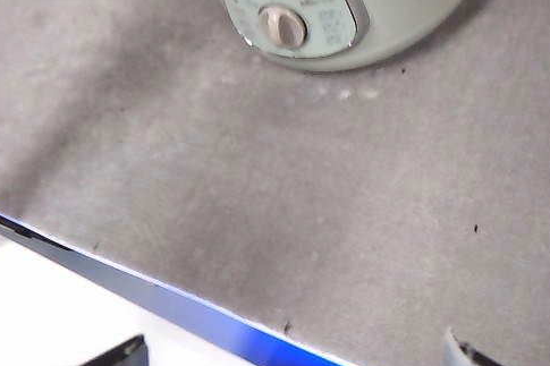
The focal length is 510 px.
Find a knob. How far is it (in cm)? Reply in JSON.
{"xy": [286, 30], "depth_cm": 39.4}
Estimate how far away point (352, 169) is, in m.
0.432
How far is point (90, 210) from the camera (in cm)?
51.0
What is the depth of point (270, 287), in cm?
41.8
